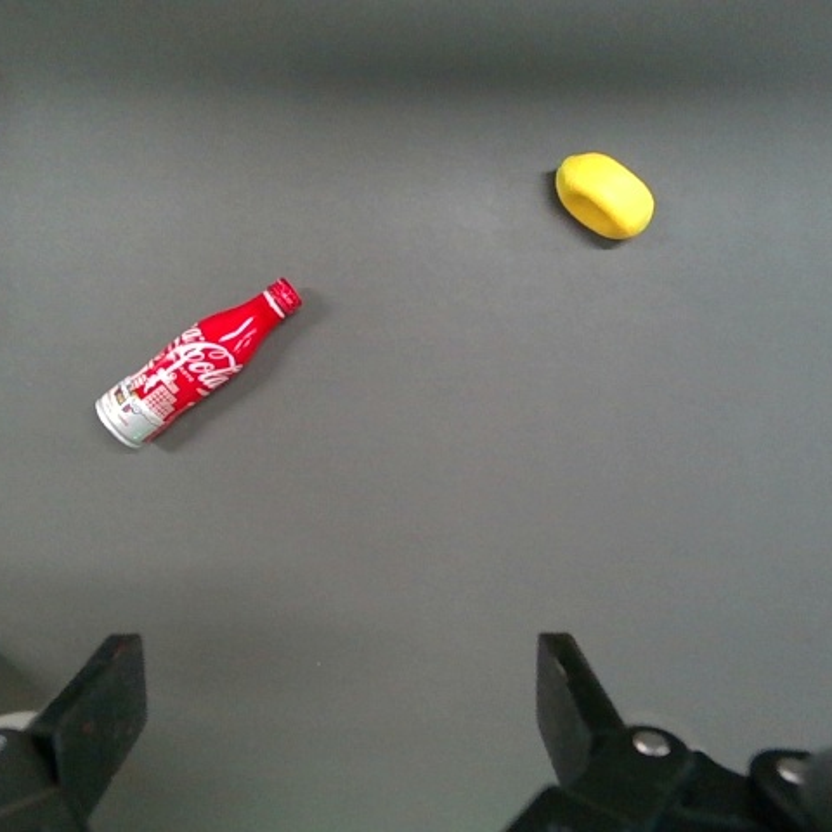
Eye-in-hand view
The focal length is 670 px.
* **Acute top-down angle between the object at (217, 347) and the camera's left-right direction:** 37 deg
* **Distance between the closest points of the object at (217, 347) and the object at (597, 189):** 22.8 centimeters
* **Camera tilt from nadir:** 5 deg
